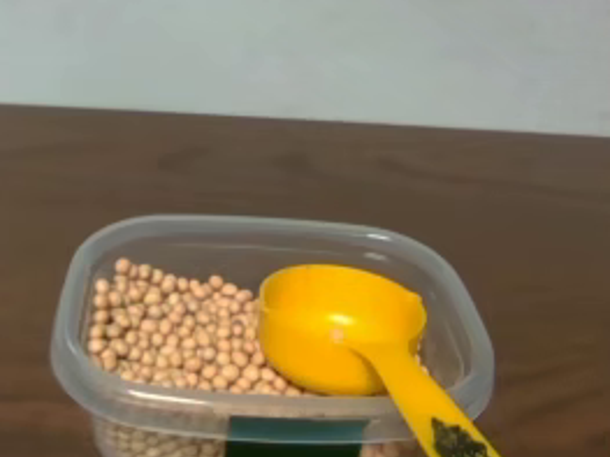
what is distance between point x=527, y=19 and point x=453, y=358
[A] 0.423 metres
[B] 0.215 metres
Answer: [A] 0.423 metres
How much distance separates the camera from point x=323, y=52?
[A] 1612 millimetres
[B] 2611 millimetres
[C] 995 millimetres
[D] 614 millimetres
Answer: [D] 614 millimetres
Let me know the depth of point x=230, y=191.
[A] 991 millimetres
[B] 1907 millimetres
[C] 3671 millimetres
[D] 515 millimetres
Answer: [D] 515 millimetres
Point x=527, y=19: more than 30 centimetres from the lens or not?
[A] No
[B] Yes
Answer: [B] Yes
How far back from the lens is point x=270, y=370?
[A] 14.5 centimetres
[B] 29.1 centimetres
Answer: [B] 29.1 centimetres
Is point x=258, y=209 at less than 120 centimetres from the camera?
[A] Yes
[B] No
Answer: [A] Yes
